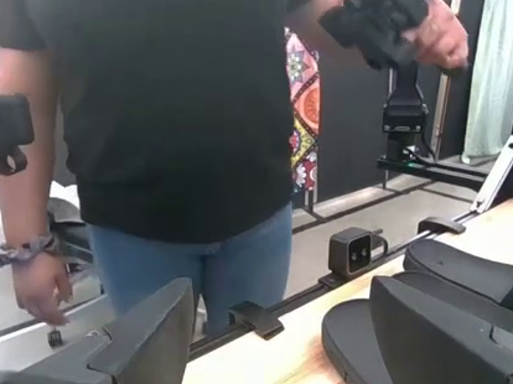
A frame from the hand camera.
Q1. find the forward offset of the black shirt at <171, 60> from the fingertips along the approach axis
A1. 38.2 cm

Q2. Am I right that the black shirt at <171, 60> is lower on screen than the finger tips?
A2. no

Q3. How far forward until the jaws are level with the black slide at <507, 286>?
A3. 25.6 cm

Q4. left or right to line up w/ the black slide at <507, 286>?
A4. right

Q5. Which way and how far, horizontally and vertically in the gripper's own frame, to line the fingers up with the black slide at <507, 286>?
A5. 25.1 cm right, 14.5 cm down

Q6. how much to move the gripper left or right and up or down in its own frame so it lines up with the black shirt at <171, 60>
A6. 9.2 cm left, 6.8 cm up

